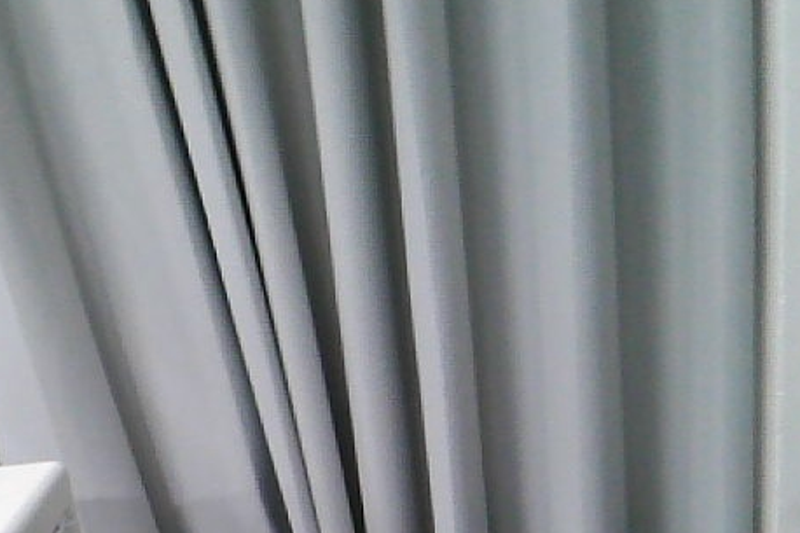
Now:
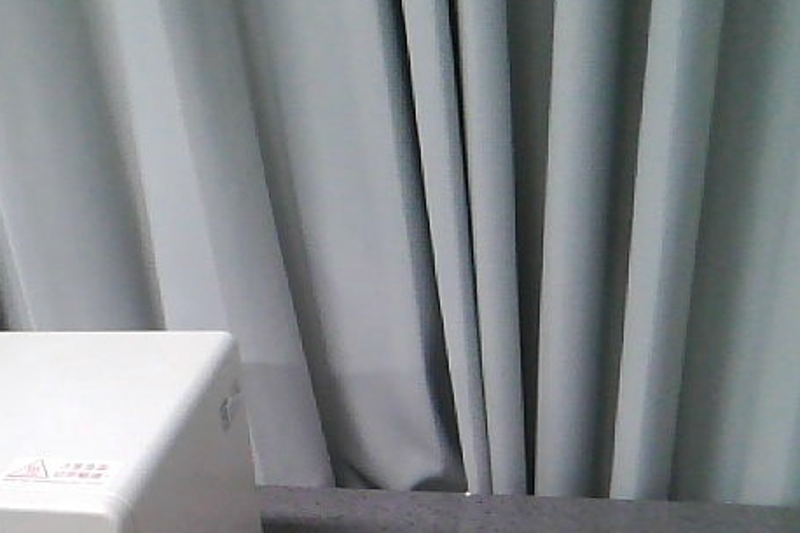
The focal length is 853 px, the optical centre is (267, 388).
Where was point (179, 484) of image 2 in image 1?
out of view
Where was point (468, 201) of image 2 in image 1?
[278, 331]
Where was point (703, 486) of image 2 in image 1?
out of view
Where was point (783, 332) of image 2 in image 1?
[558, 426]
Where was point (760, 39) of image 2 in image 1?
[497, 184]
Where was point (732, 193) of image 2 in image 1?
[497, 311]
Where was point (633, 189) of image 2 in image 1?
[416, 313]
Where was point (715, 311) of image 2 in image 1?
[501, 414]
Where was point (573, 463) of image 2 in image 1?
out of view
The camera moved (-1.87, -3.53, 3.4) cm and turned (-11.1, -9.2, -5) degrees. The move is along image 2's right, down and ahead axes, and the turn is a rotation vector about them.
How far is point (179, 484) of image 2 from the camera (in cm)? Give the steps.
In image 1: out of view, so can't triangulate
Depth by eye ≈ 43.8 cm
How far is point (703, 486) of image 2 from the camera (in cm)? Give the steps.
In image 1: out of view, so can't triangulate
Depth by eye ≈ 70.6 cm
